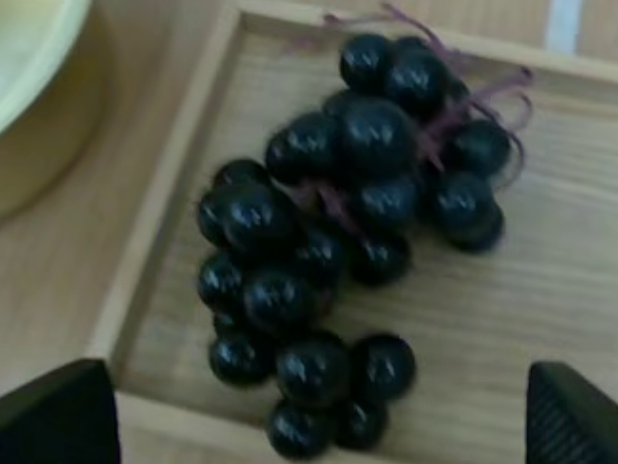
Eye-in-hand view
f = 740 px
| estimated depth of the grapes at (345, 225) (inches) | 8.9 |
| the point at (421, 90)–the grapes at (345, 225) distance (inches) | 1.9 |
| distance from camera to the point at (288, 301) (inches) | 8.1 |
| the point at (421, 90) range from camera (inches) | 8.9 |
| the point at (250, 307) z distance from camera (inches) | 8.2 |
| depth at the point at (542, 77) (inches) | 10.3 |
